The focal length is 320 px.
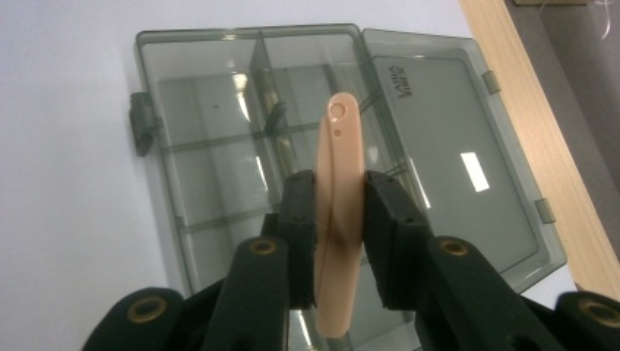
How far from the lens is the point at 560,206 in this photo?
0.296m

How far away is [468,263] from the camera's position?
2.43 inches

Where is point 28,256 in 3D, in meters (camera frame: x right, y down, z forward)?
(-0.138, 0.040, 0.155)

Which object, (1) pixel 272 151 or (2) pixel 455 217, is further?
(2) pixel 455 217

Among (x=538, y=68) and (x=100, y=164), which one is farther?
(x=538, y=68)

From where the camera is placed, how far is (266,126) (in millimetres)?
200

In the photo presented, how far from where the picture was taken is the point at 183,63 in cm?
20.3

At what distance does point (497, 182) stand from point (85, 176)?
285mm

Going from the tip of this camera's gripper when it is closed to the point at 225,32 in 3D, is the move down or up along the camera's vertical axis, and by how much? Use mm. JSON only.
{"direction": "up", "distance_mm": 85}

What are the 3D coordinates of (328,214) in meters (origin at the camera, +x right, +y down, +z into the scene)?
(0.005, 0.011, 0.087)

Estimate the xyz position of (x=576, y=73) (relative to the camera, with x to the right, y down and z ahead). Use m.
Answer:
(1.189, -0.452, 1.402)

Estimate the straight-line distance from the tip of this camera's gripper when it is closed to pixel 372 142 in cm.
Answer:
11.5

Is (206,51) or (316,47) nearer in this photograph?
(206,51)

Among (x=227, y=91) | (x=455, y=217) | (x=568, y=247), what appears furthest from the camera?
(x=568, y=247)

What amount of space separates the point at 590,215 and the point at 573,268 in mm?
64

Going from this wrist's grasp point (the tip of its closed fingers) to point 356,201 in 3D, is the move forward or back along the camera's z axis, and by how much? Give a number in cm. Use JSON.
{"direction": "back", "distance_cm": 2.6}

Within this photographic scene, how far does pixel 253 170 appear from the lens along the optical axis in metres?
0.199

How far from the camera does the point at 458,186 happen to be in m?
0.241

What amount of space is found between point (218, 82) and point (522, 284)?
0.827 ft

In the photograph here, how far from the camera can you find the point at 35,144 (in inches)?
6.59

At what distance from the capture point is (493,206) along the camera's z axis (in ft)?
0.809

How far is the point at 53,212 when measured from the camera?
0.532ft

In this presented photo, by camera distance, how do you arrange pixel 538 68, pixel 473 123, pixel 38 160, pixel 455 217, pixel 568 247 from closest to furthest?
pixel 38 160 → pixel 455 217 → pixel 473 123 → pixel 568 247 → pixel 538 68

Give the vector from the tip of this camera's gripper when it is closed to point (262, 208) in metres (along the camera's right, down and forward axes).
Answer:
(-0.037, 0.014, 0.082)

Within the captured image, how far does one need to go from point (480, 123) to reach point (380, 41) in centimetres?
11.1

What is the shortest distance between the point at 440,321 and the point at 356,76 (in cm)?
19.7

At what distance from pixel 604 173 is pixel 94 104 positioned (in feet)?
5.692
